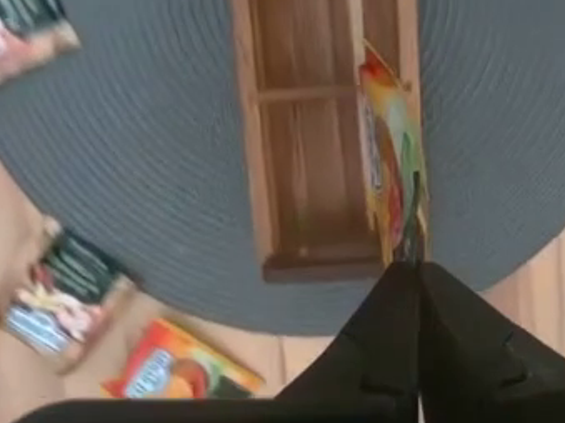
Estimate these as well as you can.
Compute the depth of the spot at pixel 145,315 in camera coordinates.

32.8 centimeters

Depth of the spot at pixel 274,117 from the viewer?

27.2 centimeters

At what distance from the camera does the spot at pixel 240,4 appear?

23.2 centimeters

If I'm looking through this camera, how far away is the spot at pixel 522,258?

28.7 centimeters

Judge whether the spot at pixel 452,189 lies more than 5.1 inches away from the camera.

yes

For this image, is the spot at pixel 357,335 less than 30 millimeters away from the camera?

no

